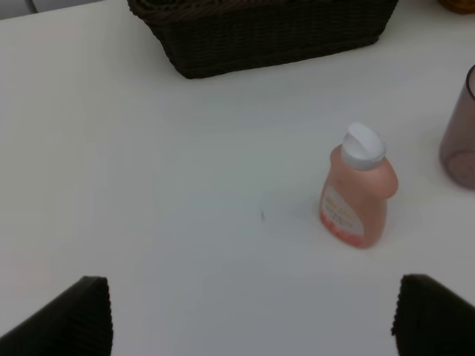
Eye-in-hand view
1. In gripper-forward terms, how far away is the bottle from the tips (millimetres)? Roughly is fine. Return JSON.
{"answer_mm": 187}
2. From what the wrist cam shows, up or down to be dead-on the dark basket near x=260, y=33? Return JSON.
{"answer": "up"}
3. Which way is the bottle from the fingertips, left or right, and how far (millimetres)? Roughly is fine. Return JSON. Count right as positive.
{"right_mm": 79}
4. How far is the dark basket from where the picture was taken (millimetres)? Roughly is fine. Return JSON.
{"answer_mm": 455}
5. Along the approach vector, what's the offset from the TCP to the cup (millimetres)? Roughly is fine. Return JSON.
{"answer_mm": 241}
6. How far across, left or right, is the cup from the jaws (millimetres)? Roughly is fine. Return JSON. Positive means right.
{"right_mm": 170}
